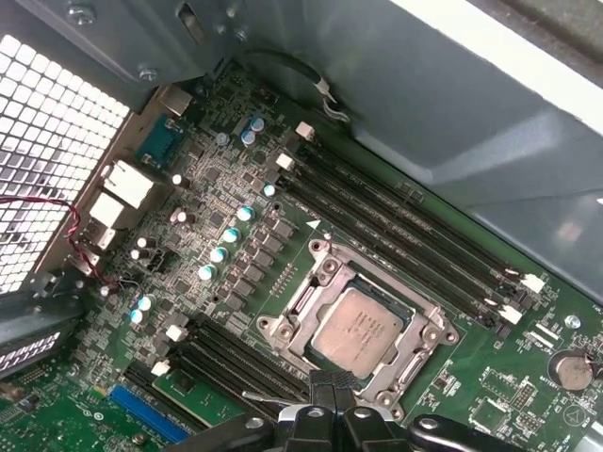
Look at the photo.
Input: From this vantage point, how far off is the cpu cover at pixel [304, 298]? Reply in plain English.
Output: From where the picture was taken, the cpu cover at pixel [304, 298] is about 216 millimeters away.
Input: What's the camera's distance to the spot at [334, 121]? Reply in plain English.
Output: The distance between the lens and the spot at [334, 121] is 209 millimeters.
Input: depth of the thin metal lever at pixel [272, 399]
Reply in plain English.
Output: Judging by eye, the thin metal lever at pixel [272, 399] is 215 millimeters from the camera.
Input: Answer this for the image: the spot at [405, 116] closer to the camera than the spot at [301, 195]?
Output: yes
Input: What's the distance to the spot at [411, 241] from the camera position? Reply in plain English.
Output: The image puts the spot at [411, 241] at a depth of 214 millimeters.
